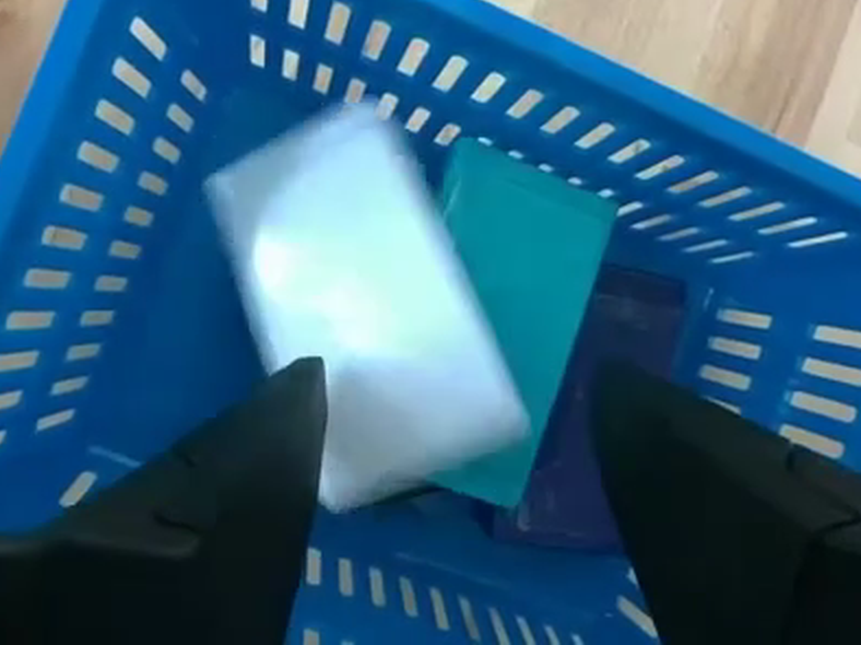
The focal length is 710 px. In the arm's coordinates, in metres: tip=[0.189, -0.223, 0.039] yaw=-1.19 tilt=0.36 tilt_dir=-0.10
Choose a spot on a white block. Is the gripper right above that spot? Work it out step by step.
White block: pixel (357, 331)
Where the gripper would land: (447, 370)
Gap right in the picture ≈ -0.014 m
Gap up in the picture ≈ 0.007 m
Picture right, in the arm's axes = (cos(yaw), sin(yaw)) = (cos(-1.19), sin(-1.19)) = (0.372, -0.928)
Picture up, in the arm's axes = (-sin(yaw), cos(yaw)) = (0.928, 0.372)
Move = gap right * picture right + gap up * picture up = -0.014 * (0.372, -0.928) + 0.007 * (0.928, 0.372) = (0.001, 0.016) m
Goal = tip + move = (0.189, -0.223) + (0.001, 0.016) = (0.190, -0.207) m
Length of the move = sqrt(0.001^2 + 0.016^2) = 0.016 m
Lined up (within 0.02 m)? 0.016 < 0.02, so yes
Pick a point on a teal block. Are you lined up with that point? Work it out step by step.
Teal block: pixel (534, 285)
Where the gripper would land: (447, 370)
Gap right in the picture ≈ 0.019 m
Gap up in the picture ≈ 0.013 m
Picture right, in the arm's axes = (cos(yaw), sin(yaw)) = (cos(-1.19), sin(-1.19)) = (0.372, -0.928)
Picture up, in the arm's axes = (-sin(yaw), cos(yaw)) = (0.928, 0.372)
Move = gap right * picture right + gap up * picture up = 0.019 * (0.372, -0.928) + 0.013 * (0.928, 0.372) = (0.019, -0.013) m
Goal = tip + move = (0.189, -0.223) + (0.019, -0.013) = (0.208, -0.236) m
Length of the move = sqrt(0.019^2 + (-0.013)^2) = 0.023 m
Lined up (within 0.02 m)? 0.023 >= 0.02, so no
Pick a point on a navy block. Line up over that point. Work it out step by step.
Navy block: pixel (573, 466)
Where the gripper would land: (447, 370)
Gap right in the picture ≈ 0.034 m
Gap up in the picture ≈ -0.026 m
Picture right, in the arm's axes = (cos(yaw), sin(yaw)) = (cos(-1.19), sin(-1.19)) = (0.372, -0.928)
Picture up, in the arm's axes = (-sin(yaw), cos(yaw)) = (0.928, 0.372)
Move = gap right * picture right + gap up * picture up = 0.034 * (0.372, -0.928) + (-0.026) * (0.928, 0.372) = (-0.011, -0.041) m
Goal = tip + move = (0.189, -0.223) + (-0.011, -0.041) = (0.178, -0.264) m
Length of the move = sqrt((-0.011)^2 + (-0.041)^2) = 0.042 m
Lined up before the move (within 0.02 m)? 0.042 >= 0.02, so no
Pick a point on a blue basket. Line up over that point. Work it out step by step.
Blue basket: pixel (20, 274)
Where the gripper would land: (447, 370)
Gap right in the picture ≈ -0.066 m
Gap up in the picture ≈ 0.017 m
Picture right, in the arm's axes = (cos(yaw), sin(yaw)) = (cos(-1.19), sin(-1.19)) = (0.372, -0.928)
Picture up, in the arm's axes = (-sin(yaw), cos(yaw)) = (0.928, 0.372)
Move = gap right * picture right + gap up * picture up = -0.066 * (0.372, -0.928) + 0.017 * (0.928, 0.372) = (-0.009, 0.068) m
Goal = tip + move = (0.189, -0.223) + (-0.009, 0.068) = (0.180, -0.155) m
Length of the move = sqrt((-0.009)^2 + 0.068^2) = 0.069 m
Lined up before the move (within 0.02 m)? 0.069 >= 0.02, so no
